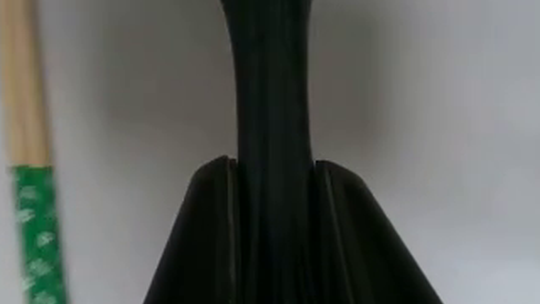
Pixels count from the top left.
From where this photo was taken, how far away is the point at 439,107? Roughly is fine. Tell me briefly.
The point at 439,107 appears at a camera distance of 20 cm.
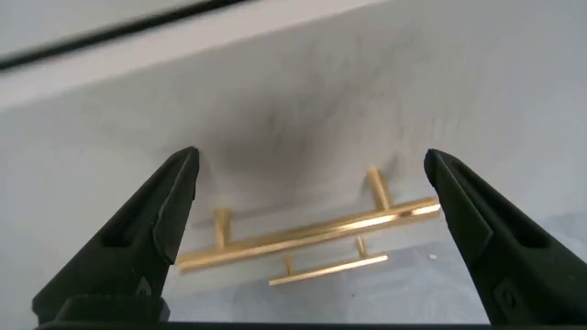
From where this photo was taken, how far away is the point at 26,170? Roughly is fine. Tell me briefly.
The point at 26,170 appears at a camera distance of 14 cm.
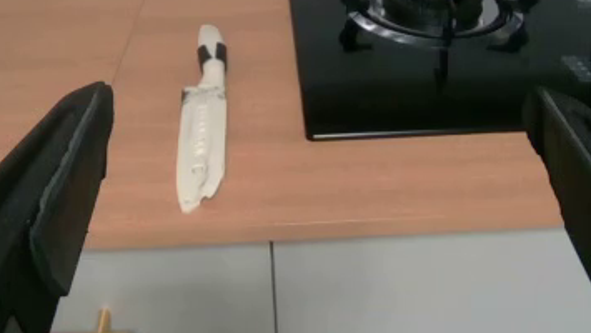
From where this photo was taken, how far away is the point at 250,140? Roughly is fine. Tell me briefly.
The point at 250,140 appears at a camera distance of 48 cm.
